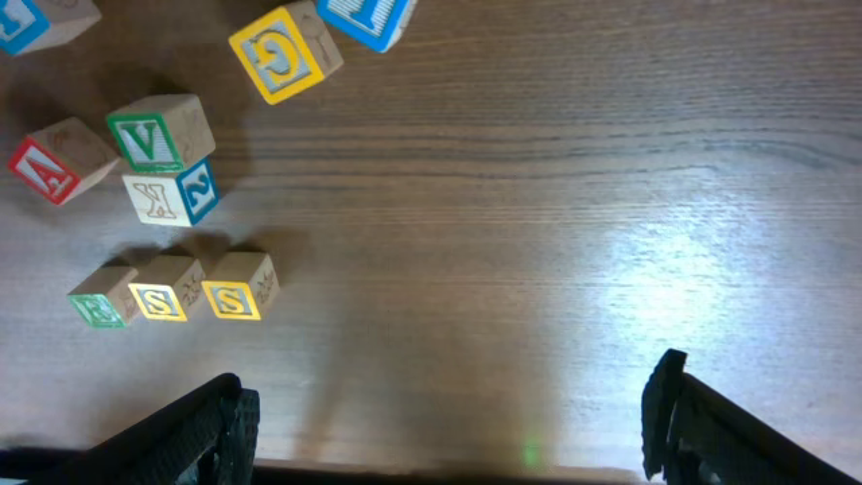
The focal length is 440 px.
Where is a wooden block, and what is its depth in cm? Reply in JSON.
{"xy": [240, 284], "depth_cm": 26.0}
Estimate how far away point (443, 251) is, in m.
0.263
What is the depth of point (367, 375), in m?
0.338
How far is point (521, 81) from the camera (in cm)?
20.3
